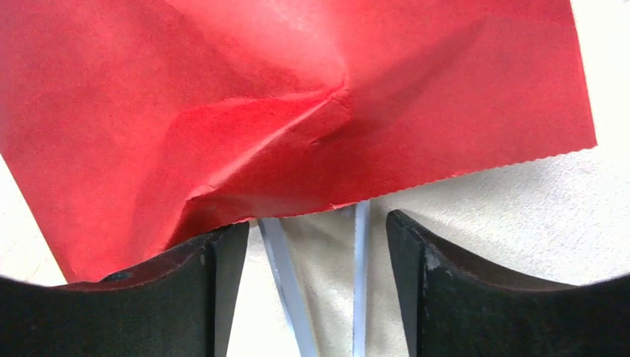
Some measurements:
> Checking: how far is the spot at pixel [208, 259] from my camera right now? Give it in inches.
3.7
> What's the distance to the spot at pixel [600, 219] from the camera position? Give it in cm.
13.2
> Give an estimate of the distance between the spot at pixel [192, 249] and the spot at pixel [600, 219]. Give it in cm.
15.9
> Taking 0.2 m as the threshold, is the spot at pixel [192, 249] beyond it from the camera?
No
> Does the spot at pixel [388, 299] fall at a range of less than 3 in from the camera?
No
